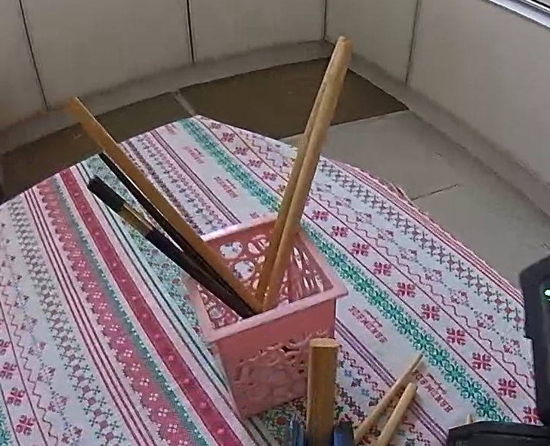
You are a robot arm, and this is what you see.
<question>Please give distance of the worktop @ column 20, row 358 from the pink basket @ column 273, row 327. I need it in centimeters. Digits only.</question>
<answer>24.4</answer>
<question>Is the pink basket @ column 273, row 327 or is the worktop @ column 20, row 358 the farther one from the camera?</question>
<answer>worktop</answer>
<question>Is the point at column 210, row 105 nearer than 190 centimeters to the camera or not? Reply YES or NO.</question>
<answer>YES</answer>
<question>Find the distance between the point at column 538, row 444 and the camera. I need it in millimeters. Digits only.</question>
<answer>144</answer>
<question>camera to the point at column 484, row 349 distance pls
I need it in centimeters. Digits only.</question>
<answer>33.2</answer>
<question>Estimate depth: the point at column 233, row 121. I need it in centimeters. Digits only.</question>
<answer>115.0</answer>
